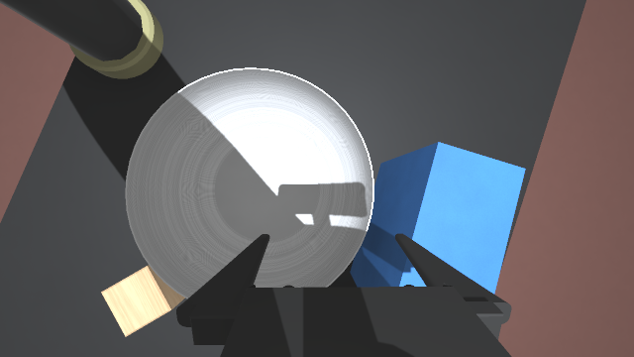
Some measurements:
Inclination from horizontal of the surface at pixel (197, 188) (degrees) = 40 degrees
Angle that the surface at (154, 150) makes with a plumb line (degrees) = 11 degrees
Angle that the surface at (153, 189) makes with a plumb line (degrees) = 17 degrees
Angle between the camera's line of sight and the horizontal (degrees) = 87 degrees
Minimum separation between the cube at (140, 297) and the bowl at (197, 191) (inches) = 1.1 inches
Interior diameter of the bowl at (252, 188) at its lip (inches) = 7.7 inches
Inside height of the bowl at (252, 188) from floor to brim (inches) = 2.8 inches
